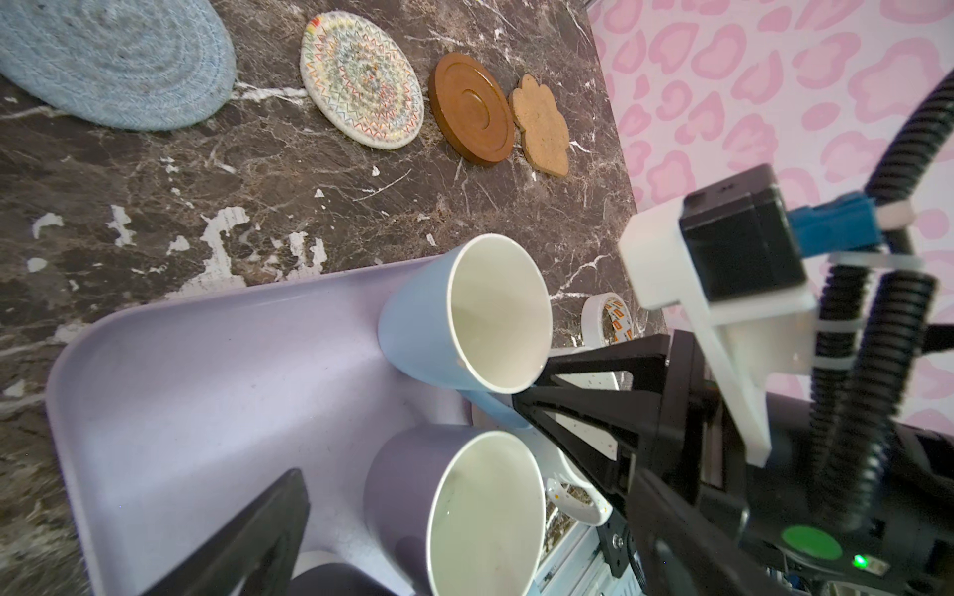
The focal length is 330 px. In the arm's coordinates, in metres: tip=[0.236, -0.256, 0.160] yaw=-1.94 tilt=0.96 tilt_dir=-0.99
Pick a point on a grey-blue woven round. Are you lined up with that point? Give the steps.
Grey-blue woven round: at (127, 63)
Spot straight below the gripper: (304, 438)
Gap right in the image ≈ -0.112 m
Gap up in the image ≈ 0.185 m
Image right, in the arm's axes = (cos(yaw), sin(yaw)) = (cos(-1.94), sin(-1.94)) = (-0.361, -0.933)
Image up, in the arm's axes = (-sin(yaw), cos(yaw)) = (0.933, -0.361)
Move = gap right × image right + gap up × image up = -0.112 × (-0.361, -0.933) + 0.185 × (0.933, -0.361) = (0.213, 0.038) m
Goal = tip + move = (0.236, -0.256) + (0.213, 0.038) = (0.449, -0.218) m
Distance to move = √(0.213² + 0.038²) = 0.216 m
Lined up (within 0.02 m)? 0.216 ≥ 0.02, so no
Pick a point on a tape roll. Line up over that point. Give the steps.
Tape roll: at (607, 303)
Spot straight below the gripper: (304, 438)
Gap right in the image ≈ 0.365 m
Gap up in the image ≈ 0.135 m
Image right, in the arm's axes = (cos(yaw), sin(yaw)) = (cos(-1.94), sin(-1.94)) = (-0.361, -0.933)
Image up, in the arm's axes = (-sin(yaw), cos(yaw)) = (0.933, -0.361)
Move = gap right × image right + gap up × image up = 0.365 × (-0.361, -0.933) + 0.135 × (0.933, -0.361) = (-0.006, -0.389) m
Goal = tip + move = (0.236, -0.256) + (-0.006, -0.389) = (0.230, -0.645) m
Distance to move = √((-0.006)² + (-0.389)²) = 0.389 m
Lined up to begin with (within 0.02 m)? 0.389 ≥ 0.02, so no
